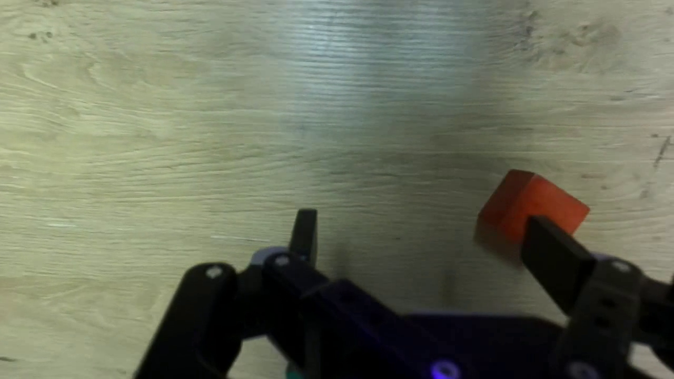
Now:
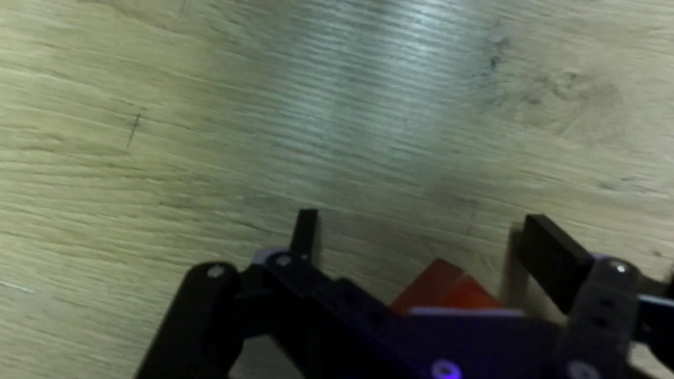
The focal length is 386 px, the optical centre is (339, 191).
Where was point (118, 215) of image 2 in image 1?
[308, 186]
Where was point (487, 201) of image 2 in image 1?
[538, 126]
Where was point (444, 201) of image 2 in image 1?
[509, 133]
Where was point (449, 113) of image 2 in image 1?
[503, 74]
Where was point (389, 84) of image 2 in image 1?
[459, 63]
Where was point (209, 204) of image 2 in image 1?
[361, 168]
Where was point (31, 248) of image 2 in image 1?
[263, 217]
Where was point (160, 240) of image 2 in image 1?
[337, 196]
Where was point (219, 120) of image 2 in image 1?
[354, 114]
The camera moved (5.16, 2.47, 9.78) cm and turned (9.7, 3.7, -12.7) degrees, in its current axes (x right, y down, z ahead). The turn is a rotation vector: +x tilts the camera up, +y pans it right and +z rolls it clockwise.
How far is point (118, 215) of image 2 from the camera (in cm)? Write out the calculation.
In image 1: (308, 186)
Lens distortion: small
Corrected for the turn = (308, 186) rotated by (-9.7, -3.7, 12.7) degrees = (277, 242)
Disparity in x = 277 - 118 = 159 px
Pixels from centre = 277 - 339 = -62 px
Depth = (focal length * move right - pixels from centre * move ahead) / disparity = (386 * 5.16 - (-62) * 9.78) / 159 = (1991.76 - (-606.36)) / 159 = 2598.12 / 159 = 16.3 cm
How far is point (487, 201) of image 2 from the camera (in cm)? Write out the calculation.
In image 1: (538, 126)
Lens distortion: small
Corrected for the turn = (538, 126) rotated by (-9.7, -3.7, 12.7) degrees = (509, 233)
Disparity in y = 233 - 201 = 32 px
Pixels from centre = 233 - 191 = 42 px
Depth = (focal length * move down - pixels from centre * move ahead) / disparity = (386 * 2.47 - 42 * 9.78) / 32 = (953.42 - 410.76) / 32 = 542.66 / 32 = 17.0 cm
